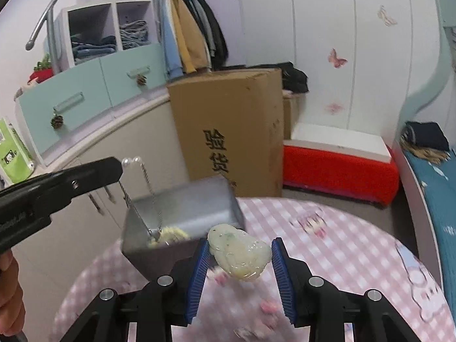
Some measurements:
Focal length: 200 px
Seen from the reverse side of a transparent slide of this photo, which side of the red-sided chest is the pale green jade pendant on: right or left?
right

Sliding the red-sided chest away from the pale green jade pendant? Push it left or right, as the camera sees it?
right

